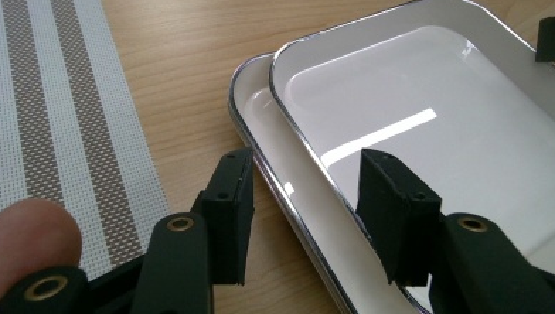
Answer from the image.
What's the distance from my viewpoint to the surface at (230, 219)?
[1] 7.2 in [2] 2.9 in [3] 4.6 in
[2]
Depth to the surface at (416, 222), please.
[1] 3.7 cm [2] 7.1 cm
[2]
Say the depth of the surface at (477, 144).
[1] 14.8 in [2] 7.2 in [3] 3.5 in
[2]
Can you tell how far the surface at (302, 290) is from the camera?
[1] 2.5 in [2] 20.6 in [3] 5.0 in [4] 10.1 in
[3]
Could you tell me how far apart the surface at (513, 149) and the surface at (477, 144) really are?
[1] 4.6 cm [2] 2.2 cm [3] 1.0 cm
[2]
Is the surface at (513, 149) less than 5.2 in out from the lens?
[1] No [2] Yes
[1]
